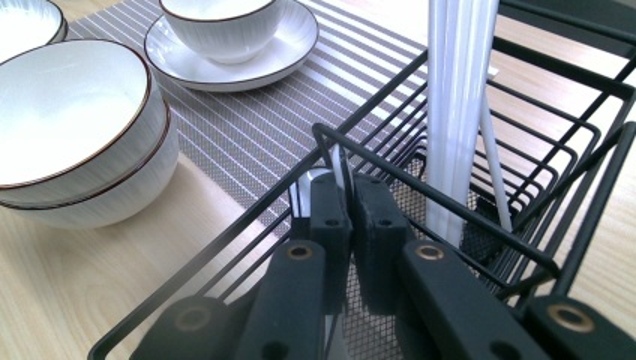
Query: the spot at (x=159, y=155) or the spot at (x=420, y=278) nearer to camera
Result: spot at (x=420, y=278)
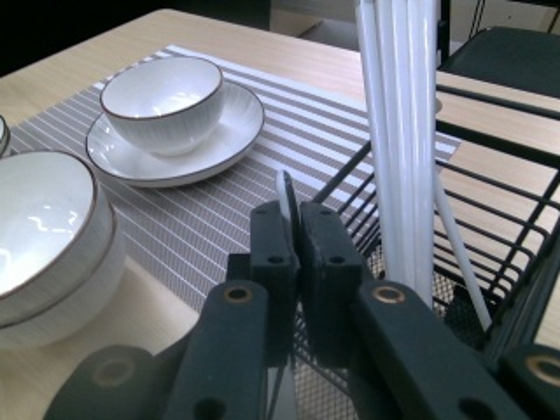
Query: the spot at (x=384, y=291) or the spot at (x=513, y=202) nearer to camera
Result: spot at (x=384, y=291)
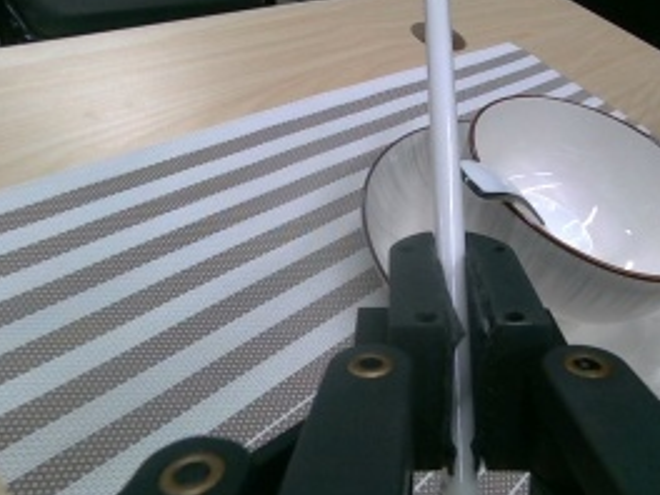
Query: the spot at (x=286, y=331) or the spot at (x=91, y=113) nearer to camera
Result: spot at (x=286, y=331)
